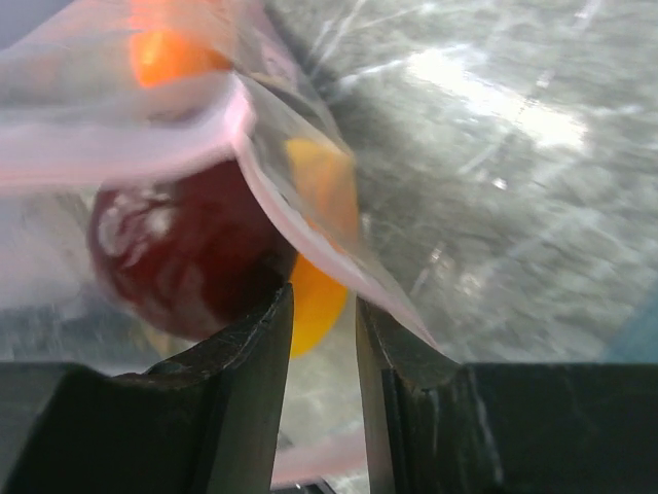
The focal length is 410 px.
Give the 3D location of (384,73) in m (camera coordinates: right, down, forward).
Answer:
(0.030, -0.108, 0.254)

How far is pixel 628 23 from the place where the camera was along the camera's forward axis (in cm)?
18.3

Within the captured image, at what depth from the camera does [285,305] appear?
0.13m

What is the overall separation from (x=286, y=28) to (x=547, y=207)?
219 millimetres

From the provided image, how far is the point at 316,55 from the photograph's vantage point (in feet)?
0.93

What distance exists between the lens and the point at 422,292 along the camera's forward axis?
0.25 metres

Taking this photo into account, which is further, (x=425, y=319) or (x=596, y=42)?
(x=425, y=319)

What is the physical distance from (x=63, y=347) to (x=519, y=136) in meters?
0.42

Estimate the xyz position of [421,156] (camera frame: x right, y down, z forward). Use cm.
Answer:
(5.1, -5.3, 24.5)

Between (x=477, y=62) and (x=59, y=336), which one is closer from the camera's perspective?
(x=477, y=62)

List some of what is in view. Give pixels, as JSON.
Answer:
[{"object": "pink zipper strip", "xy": [154, 138]}, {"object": "red apple", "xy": [176, 257]}]

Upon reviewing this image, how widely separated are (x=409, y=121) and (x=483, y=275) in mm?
102

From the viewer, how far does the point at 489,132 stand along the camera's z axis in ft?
0.73

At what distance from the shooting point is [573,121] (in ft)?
0.65

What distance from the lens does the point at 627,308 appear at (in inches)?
7.60

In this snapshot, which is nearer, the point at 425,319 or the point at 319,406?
the point at 425,319

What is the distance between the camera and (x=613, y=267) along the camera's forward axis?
195 mm

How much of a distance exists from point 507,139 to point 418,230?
0.07m
